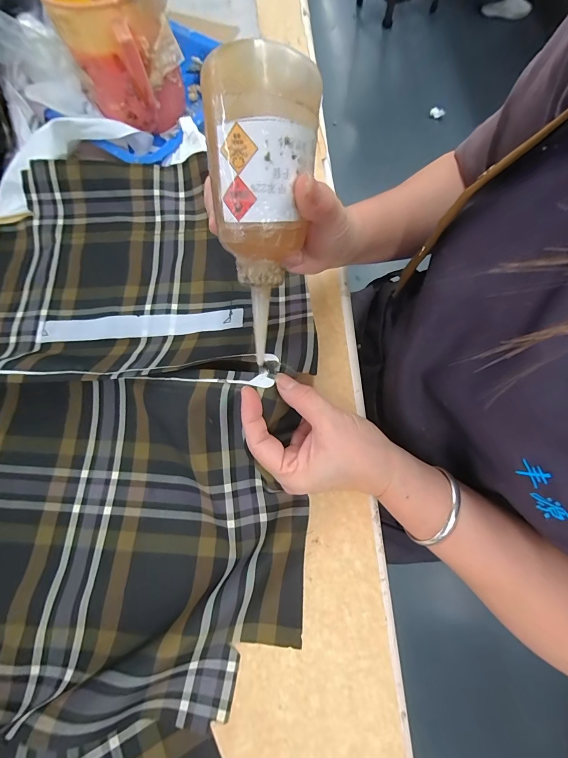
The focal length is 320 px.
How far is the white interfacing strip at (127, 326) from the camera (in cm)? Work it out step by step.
Edges: (38, 332), (243, 321)
Physical size: about 20.7 cm
Size in the image = sqrt((243 - 38)^2 + (332 - 321)^2) = 205 px
Distance = focal length * physical size / size in the image = 320 * 20.7 / 205 = 32.3 cm
